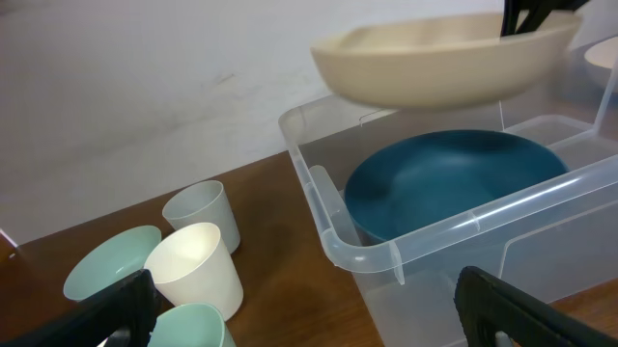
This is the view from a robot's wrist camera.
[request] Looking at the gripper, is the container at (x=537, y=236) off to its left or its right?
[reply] I'm going with right.
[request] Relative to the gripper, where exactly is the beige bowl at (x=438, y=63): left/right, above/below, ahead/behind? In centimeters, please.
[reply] Move 7.9 centimetres to the right, 4.9 centimetres up and 13.1 centimetres forward.
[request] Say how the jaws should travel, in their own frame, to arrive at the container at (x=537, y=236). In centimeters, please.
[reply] The hand-frame displacement from the fingertips to the container at (x=537, y=236) is 13.4 centimetres to the right, 4.1 centimetres down and 7.7 centimetres forward.
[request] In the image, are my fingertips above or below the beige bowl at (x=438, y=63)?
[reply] In the image, the fingertips are below the beige bowl at (x=438, y=63).
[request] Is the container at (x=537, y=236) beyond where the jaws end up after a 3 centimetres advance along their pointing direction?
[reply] Yep.
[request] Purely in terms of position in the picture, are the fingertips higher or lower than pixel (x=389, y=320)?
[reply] The fingertips are higher in the picture.
